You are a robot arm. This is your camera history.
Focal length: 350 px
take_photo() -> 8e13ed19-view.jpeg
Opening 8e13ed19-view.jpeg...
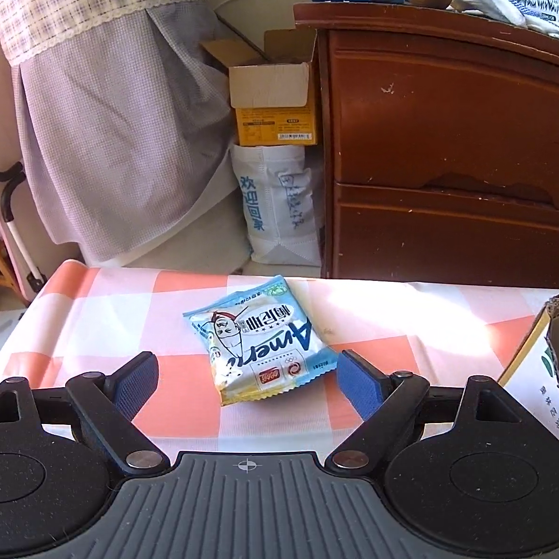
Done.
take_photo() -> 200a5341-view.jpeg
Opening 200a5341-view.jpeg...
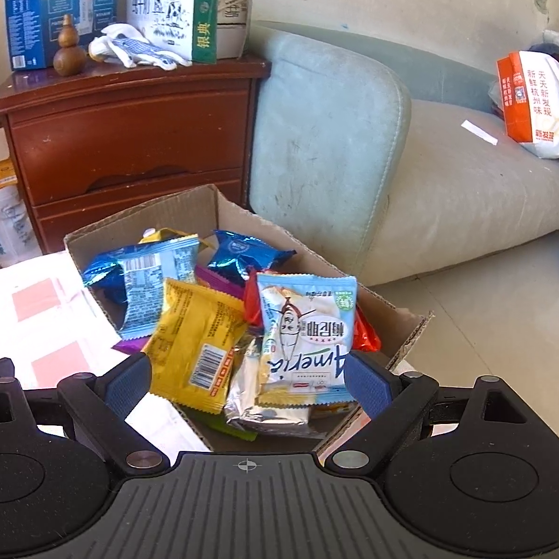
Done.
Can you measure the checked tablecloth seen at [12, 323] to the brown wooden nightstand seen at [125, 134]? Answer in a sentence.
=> Between the checked tablecloth seen at [12, 323] and the brown wooden nightstand seen at [125, 134], the distance is 14.7 inches.
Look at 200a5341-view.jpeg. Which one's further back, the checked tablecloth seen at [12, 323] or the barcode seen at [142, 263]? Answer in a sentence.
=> Given the checked tablecloth seen at [12, 323] and the barcode seen at [142, 263], the farther one from the lens is the checked tablecloth.
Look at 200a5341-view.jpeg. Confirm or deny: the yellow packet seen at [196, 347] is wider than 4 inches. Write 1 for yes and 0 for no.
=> 0
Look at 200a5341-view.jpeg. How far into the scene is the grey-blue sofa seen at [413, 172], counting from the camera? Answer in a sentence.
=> From the lens, the grey-blue sofa seen at [413, 172] is about 20.7 inches away.
